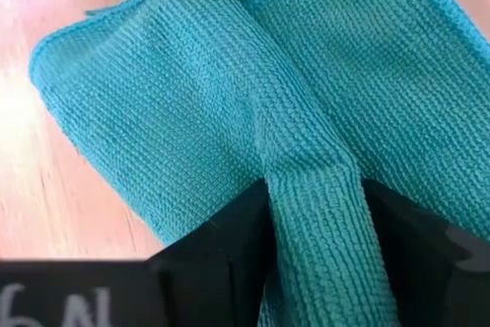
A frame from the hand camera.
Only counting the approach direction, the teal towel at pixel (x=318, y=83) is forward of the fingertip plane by 1.5 centimeters.
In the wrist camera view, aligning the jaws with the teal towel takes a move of 0.1 centimeters left and 3.6 centimeters up.
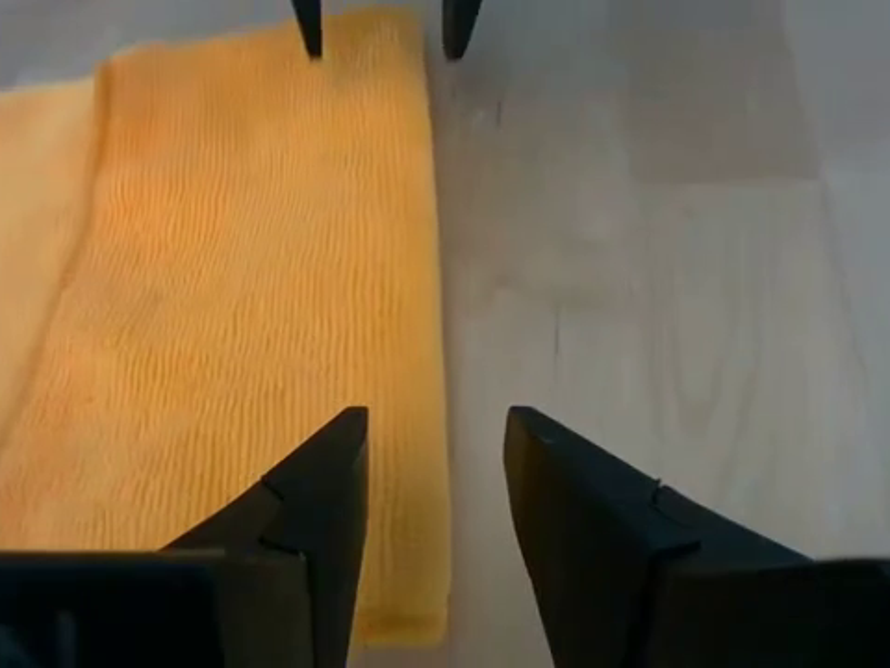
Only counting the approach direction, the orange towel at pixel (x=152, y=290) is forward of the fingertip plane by 6.0 centimeters.
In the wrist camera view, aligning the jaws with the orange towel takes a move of 7.1 centimeters left and 1.3 centimeters up.
